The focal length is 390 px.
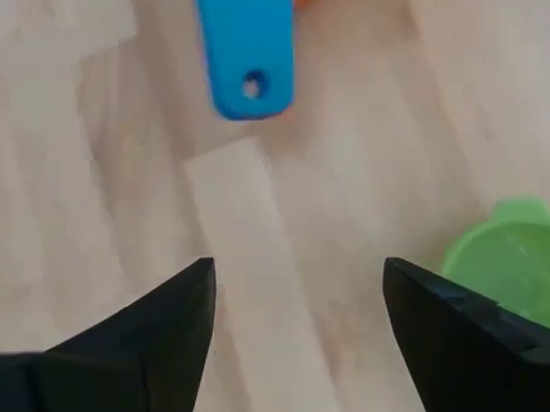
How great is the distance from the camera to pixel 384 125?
0.188 metres

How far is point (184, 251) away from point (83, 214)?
0.203ft

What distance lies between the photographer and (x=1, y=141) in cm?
21.9

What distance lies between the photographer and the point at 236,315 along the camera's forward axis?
191 millimetres

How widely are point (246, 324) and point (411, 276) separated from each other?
0.383ft

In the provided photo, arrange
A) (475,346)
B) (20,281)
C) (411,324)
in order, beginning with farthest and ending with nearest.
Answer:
1. (20,281)
2. (411,324)
3. (475,346)

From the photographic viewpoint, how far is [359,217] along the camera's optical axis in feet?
0.611

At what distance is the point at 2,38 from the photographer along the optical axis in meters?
0.225

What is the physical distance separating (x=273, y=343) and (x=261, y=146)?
0.097 metres

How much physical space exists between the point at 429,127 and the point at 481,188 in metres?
0.037

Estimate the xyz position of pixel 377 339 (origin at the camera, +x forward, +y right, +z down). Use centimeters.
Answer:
(18.1, 4.8, 6.2)

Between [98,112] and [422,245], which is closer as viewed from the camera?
[422,245]

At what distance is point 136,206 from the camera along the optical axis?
20.4cm

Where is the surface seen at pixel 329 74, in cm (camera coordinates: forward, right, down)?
(19.4, 2.7, -6.6)

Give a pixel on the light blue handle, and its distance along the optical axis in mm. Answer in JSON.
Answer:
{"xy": [245, 60], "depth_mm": 145}

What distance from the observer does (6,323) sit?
20.8 cm

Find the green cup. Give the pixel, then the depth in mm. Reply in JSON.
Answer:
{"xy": [536, 275], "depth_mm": 154}

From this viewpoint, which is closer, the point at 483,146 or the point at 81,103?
the point at 483,146

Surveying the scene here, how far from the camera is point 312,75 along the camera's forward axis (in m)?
0.195
